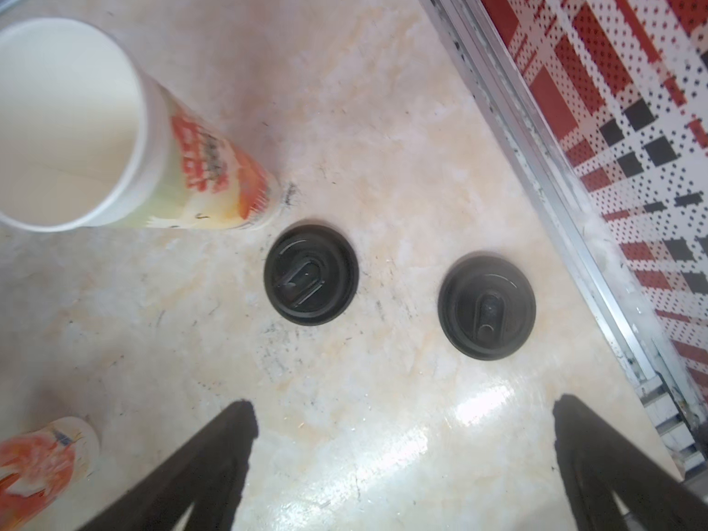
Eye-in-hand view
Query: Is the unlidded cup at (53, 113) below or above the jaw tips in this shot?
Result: Above
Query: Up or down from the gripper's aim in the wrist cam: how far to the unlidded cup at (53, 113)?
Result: Up: 75 millimeters
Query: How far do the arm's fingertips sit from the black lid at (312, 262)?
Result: 213 millimeters
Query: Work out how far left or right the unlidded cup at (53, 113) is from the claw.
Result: Left: 179 millimeters
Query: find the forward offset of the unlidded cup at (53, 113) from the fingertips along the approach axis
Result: 106 millimeters
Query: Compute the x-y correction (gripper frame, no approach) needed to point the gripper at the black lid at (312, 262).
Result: Left: 83 millimeters, down: 51 millimeters
